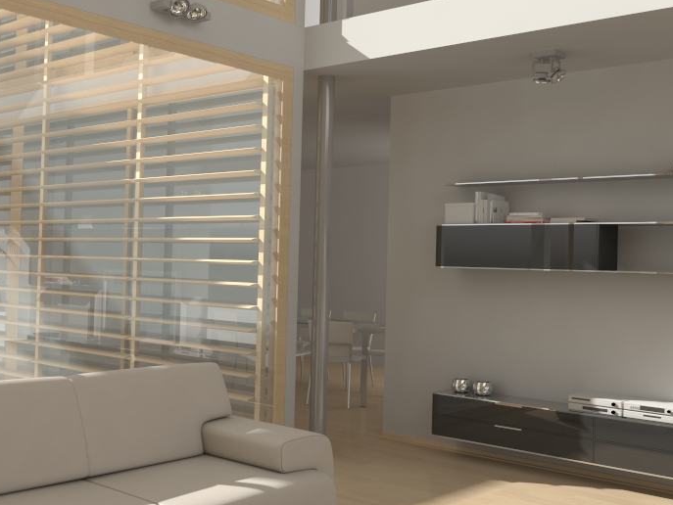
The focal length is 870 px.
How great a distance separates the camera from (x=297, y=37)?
19.6ft

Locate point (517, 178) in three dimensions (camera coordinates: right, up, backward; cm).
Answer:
(128, 52, -619)

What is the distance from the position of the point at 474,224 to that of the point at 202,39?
7.32 ft

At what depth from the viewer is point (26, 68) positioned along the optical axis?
4.40 m

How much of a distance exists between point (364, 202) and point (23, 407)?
8.65 m

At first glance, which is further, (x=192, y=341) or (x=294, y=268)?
(x=294, y=268)

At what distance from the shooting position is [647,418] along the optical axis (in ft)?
17.4

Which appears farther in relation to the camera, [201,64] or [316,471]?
[201,64]

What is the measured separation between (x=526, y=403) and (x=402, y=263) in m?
1.53

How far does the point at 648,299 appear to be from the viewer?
559 centimetres

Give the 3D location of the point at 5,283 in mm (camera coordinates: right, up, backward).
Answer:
(-1673, -156, -4326)

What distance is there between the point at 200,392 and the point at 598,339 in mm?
2862

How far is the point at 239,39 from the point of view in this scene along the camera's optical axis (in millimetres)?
5558

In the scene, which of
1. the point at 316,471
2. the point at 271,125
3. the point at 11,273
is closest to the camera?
the point at 316,471

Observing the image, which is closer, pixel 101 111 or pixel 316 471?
pixel 316 471

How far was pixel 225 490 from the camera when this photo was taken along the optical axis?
3530 mm

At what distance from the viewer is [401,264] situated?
6.81 metres

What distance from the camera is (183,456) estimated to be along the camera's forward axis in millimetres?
4017

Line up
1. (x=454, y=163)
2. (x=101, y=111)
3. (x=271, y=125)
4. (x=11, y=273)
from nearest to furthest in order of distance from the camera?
(x=11, y=273), (x=101, y=111), (x=271, y=125), (x=454, y=163)

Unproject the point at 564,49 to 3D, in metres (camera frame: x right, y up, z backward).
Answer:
(1.39, 1.24, -5.34)

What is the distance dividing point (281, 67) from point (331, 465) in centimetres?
289

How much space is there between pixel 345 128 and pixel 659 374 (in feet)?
13.6

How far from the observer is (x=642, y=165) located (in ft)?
18.5
